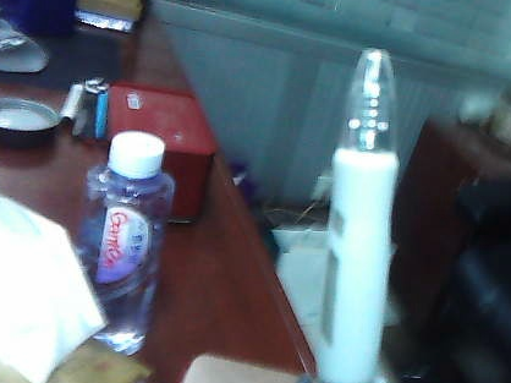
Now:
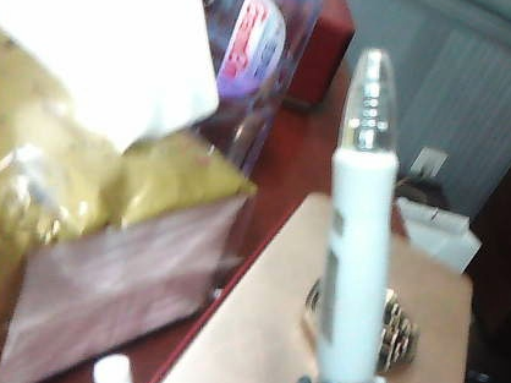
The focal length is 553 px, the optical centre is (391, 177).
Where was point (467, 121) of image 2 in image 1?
hidden
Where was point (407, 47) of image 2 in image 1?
[281, 87]
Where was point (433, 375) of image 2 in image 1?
out of view
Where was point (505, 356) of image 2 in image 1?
[436, 344]
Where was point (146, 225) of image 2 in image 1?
out of view
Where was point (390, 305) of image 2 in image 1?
out of view
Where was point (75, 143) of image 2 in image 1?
out of view
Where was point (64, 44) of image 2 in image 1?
out of view
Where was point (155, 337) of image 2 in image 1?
out of view
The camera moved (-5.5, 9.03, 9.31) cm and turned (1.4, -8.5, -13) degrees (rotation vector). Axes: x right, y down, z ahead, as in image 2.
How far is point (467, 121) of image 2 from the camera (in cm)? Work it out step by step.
Same point in image 1: hidden, so can't triangulate
Depth ≈ 148.3 cm
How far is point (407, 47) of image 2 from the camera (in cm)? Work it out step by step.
Same point in image 1: (281, 87)
Lens distortion: small
Without the rotation = (281, 87) rotated by (-1.4, 8.5, 13) degrees = (385, 89)
Parallax in y = 89 - 47 = 42 px
Pixels from centre = 89 - 177 = -88 px
Depth = (focal length × move down - pixels from centre × move ahead) / parallax = (553 × 9.03 - (-88) × 9.31) / 42 = (4993.59 - (-819.28)) / 42 = 5812.87 / 42 = 138.4 cm
